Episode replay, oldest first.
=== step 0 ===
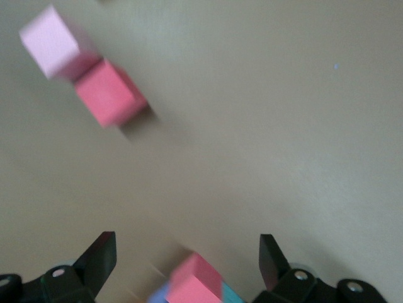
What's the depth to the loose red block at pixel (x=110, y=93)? 12.4in
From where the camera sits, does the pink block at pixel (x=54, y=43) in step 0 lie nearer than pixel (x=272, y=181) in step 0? yes
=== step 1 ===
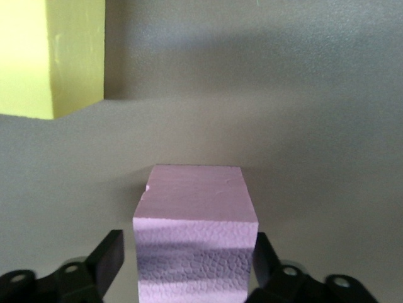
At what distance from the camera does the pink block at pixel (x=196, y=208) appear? 4.9in
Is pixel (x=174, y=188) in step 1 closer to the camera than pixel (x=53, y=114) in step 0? yes
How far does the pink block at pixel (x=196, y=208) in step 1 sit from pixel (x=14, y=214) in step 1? 6.0in
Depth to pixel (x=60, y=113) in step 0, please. 15.2in
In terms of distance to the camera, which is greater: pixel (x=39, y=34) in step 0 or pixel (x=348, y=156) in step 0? pixel (x=348, y=156) in step 0
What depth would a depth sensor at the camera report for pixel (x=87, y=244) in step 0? 16.4in
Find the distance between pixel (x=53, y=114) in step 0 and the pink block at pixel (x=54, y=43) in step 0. 4.7in
